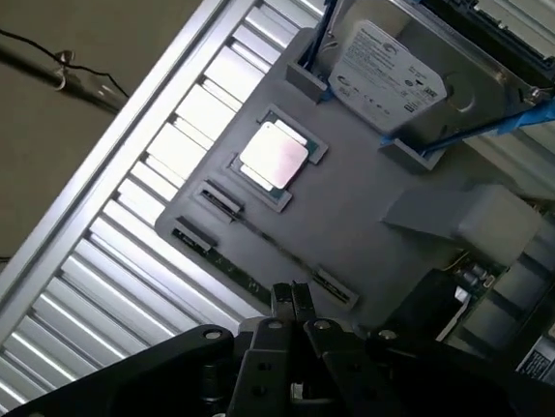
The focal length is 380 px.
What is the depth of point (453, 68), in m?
0.171
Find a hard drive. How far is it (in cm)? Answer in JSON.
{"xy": [416, 69], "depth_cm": 19.1}
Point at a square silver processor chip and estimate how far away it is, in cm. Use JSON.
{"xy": [276, 155], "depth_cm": 29.0}
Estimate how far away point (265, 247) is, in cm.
30.2
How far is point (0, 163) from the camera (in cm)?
117.3
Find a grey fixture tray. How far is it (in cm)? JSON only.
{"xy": [358, 195], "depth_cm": 30.1}
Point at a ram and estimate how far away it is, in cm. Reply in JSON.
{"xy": [227, 264], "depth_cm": 29.4}
